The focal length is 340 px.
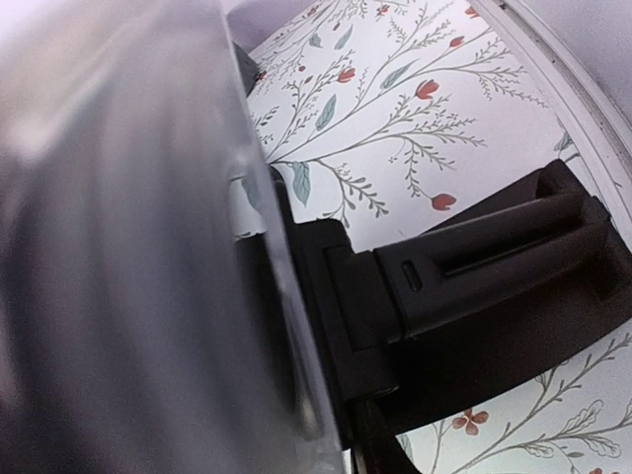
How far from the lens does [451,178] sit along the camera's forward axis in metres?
0.152

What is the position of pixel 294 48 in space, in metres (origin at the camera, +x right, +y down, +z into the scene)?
(-0.022, -0.182, 0.295)

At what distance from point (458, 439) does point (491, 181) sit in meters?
0.112

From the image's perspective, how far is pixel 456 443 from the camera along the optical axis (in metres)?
0.110

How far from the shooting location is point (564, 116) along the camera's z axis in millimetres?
124

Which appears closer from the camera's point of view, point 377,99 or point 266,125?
point 377,99

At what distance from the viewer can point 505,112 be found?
14.2 cm

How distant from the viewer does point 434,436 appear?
0.116 m

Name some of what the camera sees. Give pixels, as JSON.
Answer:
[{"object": "phone stand", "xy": [464, 281]}]

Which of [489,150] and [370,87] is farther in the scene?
[370,87]

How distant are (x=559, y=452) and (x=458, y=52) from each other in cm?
20.9

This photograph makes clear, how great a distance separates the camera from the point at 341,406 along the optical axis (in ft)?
0.196

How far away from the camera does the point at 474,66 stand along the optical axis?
16.1 centimetres

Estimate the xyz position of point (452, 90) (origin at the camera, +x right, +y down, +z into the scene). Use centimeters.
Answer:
(7.5, -8.1, 16.6)

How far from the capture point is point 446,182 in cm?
15.3

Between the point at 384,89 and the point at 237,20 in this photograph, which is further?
the point at 237,20
